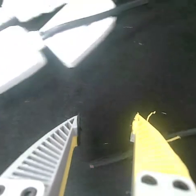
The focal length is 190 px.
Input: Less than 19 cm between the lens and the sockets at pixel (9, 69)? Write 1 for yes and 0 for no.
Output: 1
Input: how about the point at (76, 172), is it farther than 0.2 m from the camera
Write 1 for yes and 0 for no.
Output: 0
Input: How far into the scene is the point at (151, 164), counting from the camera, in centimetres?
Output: 8.6
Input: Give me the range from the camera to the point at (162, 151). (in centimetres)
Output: 9.5
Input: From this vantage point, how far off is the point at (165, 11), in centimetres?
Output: 15.6
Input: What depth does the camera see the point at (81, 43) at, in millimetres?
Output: 128
